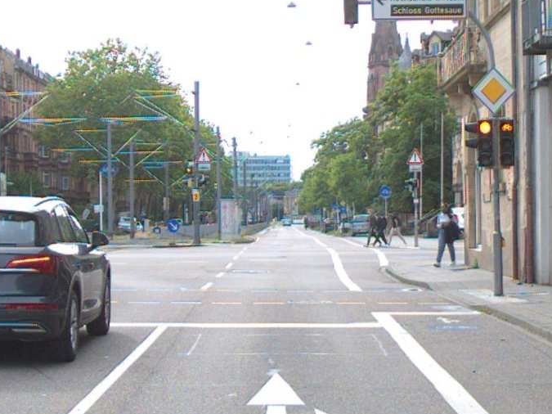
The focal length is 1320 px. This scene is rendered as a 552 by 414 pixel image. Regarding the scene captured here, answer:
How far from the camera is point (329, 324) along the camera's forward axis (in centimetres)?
1784

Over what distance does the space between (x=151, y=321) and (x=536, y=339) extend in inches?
213

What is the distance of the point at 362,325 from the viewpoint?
17595mm

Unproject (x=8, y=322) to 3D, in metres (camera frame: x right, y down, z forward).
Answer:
(-2.59, 1.07, 12.89)

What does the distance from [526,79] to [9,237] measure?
15.8 meters

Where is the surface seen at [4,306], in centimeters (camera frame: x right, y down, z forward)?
(-262, 91, 1282)

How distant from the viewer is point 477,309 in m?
20.0

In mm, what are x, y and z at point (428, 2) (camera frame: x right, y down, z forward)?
(2756, -3515, 23769)

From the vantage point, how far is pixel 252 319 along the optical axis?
18756 mm

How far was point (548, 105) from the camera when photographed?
26.2 meters

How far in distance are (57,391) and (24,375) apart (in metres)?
1.16

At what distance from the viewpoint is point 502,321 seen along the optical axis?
17.8 m

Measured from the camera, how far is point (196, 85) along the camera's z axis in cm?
6443

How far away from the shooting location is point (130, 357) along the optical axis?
1402 cm

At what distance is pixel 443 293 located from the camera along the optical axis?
969 inches

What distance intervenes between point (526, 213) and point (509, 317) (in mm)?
8462

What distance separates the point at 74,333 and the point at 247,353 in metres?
1.94
